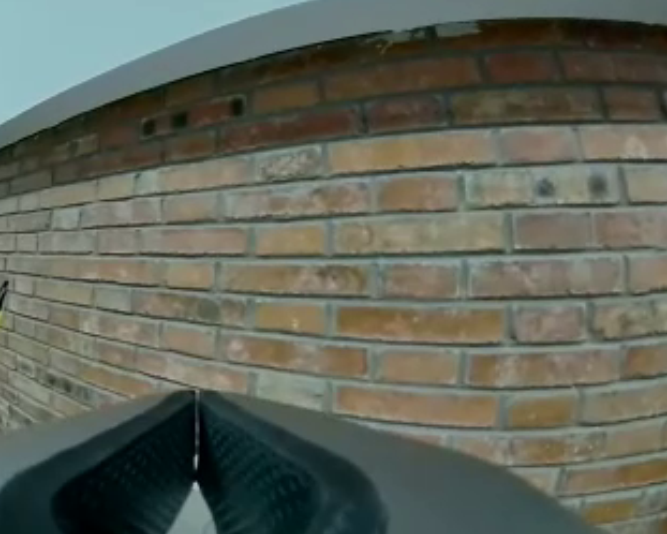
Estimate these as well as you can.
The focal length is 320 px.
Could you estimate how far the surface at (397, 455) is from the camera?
I'd say 8.1 centimeters.
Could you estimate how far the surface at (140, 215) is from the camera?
I'd say 51.5 centimeters.
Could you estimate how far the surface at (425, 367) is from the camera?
I'd say 46.1 centimeters.
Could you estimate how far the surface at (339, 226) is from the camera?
I'd say 47.0 centimeters.
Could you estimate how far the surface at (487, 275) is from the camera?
I'd say 44.6 centimeters.
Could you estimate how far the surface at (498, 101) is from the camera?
I'd say 43.0 centimeters.
